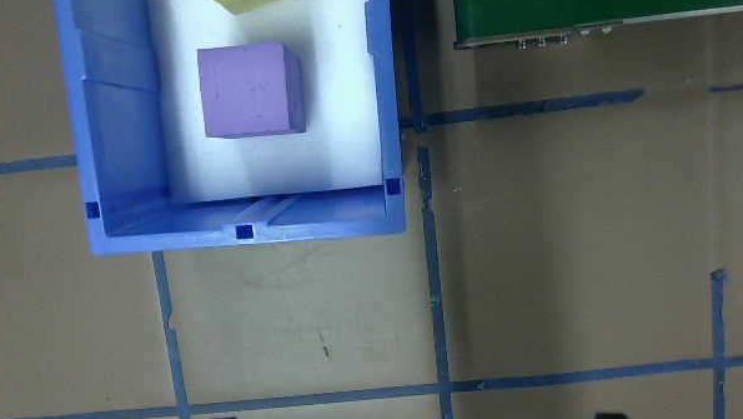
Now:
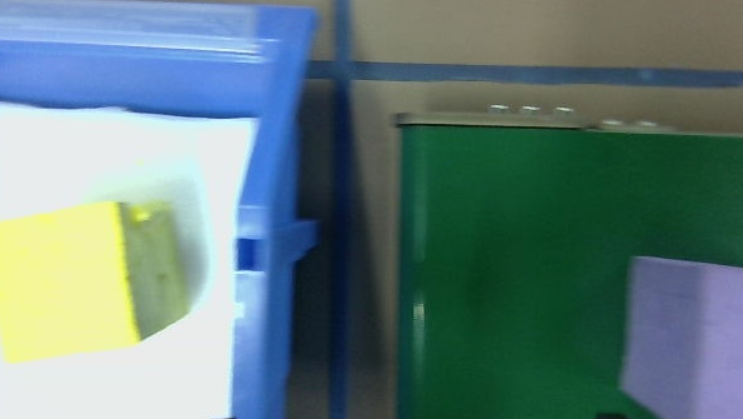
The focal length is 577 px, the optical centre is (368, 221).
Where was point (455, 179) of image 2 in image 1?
out of view
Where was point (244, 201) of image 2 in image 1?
out of view
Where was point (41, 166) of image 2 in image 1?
out of view
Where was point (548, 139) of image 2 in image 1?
out of view
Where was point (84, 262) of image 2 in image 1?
out of view
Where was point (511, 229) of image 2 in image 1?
out of view
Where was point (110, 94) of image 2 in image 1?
out of view
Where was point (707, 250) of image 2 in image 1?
out of view
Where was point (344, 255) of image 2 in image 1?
out of view
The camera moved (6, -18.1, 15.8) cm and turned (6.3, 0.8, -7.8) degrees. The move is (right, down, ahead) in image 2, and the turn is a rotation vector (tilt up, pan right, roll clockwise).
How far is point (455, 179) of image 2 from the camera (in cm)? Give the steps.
In image 1: out of view, so can't triangulate
Depth ≈ 25.6 cm
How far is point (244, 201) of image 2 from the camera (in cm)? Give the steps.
In image 1: out of view, so can't triangulate
Depth ≈ 19.6 cm
